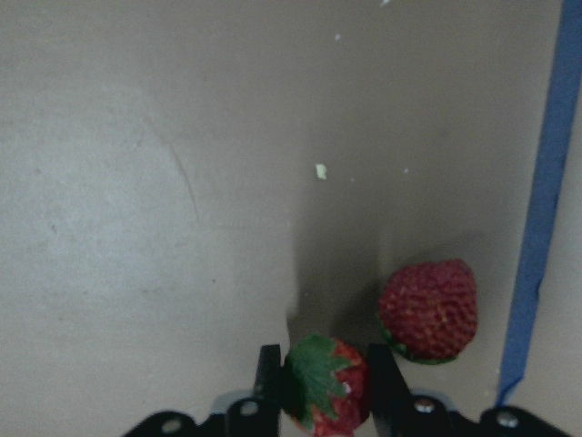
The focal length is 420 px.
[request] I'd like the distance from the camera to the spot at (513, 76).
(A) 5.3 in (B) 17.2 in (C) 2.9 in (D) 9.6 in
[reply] A
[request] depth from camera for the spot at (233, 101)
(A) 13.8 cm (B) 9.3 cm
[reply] A
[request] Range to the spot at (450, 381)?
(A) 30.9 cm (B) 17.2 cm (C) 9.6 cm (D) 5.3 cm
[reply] B
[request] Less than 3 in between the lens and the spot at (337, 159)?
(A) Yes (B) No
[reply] B
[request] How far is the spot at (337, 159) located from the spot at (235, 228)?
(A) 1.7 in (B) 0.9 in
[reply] A
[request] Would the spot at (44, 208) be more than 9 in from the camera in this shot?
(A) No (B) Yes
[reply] A
